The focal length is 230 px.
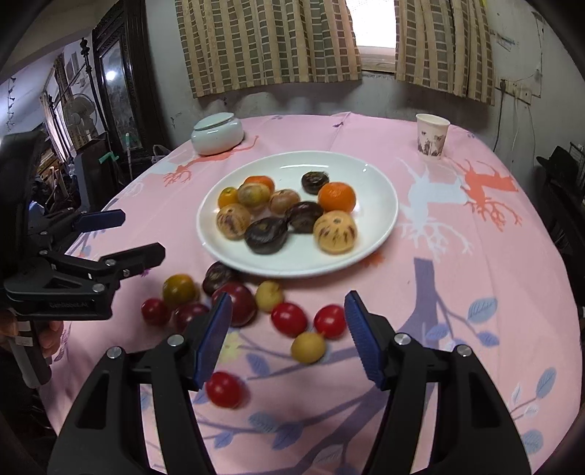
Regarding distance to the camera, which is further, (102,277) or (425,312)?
(425,312)

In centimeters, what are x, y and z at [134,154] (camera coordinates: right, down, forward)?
(-114.0, -62.0, 127.4)

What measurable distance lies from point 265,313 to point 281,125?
540mm

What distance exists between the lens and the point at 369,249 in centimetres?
19.6

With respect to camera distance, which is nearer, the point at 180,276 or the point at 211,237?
the point at 180,276

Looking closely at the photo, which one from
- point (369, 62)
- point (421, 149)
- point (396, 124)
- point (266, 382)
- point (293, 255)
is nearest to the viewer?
point (266, 382)

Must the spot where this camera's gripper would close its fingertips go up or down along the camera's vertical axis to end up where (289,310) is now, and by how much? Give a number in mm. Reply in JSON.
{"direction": "down", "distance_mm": 22}

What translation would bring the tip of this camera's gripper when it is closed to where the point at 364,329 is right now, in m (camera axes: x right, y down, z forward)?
(0.030, 0.002, -0.044)

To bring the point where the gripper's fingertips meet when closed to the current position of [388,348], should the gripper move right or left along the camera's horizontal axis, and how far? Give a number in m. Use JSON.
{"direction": "right", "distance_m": 0.036}

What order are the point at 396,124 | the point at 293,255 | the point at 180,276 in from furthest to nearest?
the point at 396,124 > the point at 293,255 > the point at 180,276

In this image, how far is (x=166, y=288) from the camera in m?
0.200

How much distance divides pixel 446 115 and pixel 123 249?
1265 millimetres

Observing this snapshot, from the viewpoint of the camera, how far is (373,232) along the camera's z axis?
238 millimetres

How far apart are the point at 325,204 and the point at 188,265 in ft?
0.603

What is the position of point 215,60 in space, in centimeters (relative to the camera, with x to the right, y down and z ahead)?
(-37.4, -89.8, 82.0)

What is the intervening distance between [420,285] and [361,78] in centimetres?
101.0

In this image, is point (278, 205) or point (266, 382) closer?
point (266, 382)

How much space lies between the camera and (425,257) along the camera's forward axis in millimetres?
217

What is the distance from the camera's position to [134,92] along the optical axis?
0.930m

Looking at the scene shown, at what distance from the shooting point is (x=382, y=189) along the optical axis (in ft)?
0.907

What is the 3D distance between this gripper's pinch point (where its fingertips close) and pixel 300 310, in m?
0.054

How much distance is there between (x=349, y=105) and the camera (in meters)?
0.920

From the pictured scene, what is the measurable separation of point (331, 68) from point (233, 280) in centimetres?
94.7

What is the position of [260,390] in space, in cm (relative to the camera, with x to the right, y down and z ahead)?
(-2.3, 12.3, 15.1)

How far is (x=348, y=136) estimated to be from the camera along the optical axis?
0.459 meters

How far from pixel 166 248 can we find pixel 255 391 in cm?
23.0

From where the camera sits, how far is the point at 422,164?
0.350 meters
